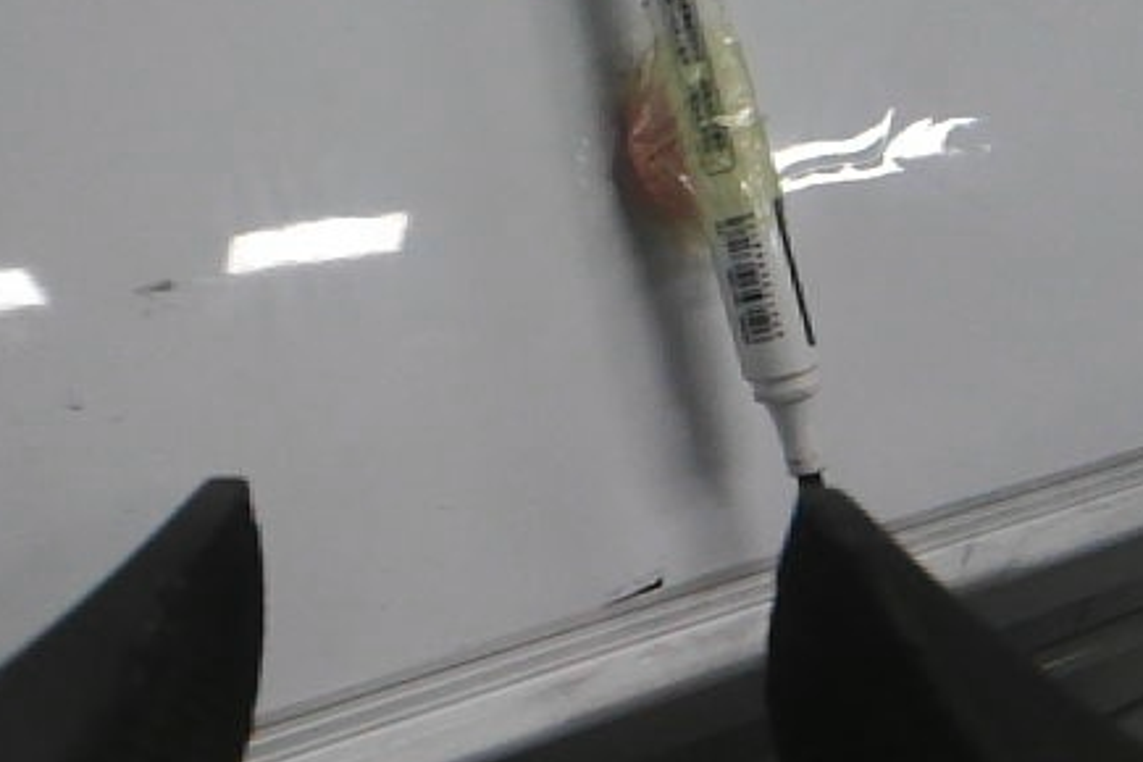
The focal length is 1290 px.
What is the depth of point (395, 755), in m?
0.22
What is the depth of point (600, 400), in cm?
25.2
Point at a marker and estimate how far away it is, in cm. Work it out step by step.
Location: (713, 98)
Edges: (681, 147), (762, 127)
Size in pixels = sqrt((762 - 681)**2 + (147 - 127)**2) = 83 px
True size ~ 1.6 cm
Distance from the camera = focal length * true size / size in pixels = 1290 * 1.6 / 83 = 24.9 cm
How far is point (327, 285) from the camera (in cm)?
22.9
